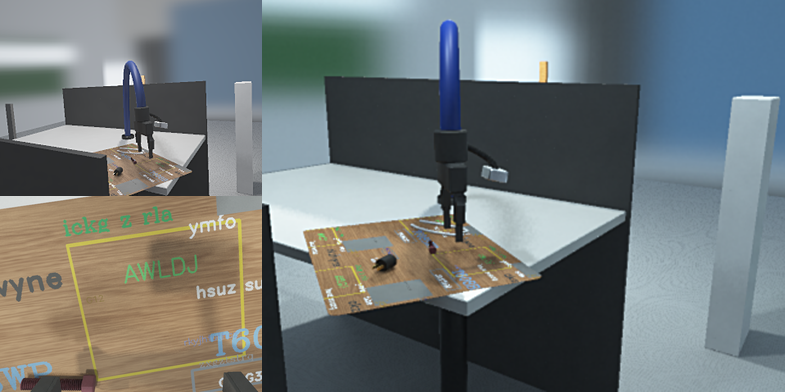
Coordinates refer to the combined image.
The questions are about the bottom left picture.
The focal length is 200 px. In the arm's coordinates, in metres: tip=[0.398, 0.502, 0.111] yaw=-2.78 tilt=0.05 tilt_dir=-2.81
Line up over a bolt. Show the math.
Bolt: pixel (65, 384)
Where the gripper would land: (138, 341)
Offset right in the image ≈ -0.063 m
Offset up in the image ≈ -0.032 m
Image right, in the arm's axes = (cos(yaw), sin(yaw)) = (cos(-2.78), sin(-2.78)) = (-0.935, -0.354)
Image up, in the arm's axes = (-sin(yaw), cos(yaw)) = (0.354, -0.935)
Move = offset right * image right + offset up * image up = -0.063 * (-0.935, -0.354) + (-0.032) * (0.354, -0.935) = (0.048, 0.052) m
Target = tip + move = (0.398, 0.502) + (0.048, 0.052) = (0.446, 0.554) m
Distance to move = sqrt(0.048^2 + 0.052^2) = 0.071 m
Lined up already (within 0.02 m)? 0.071 >= 0.02, so no
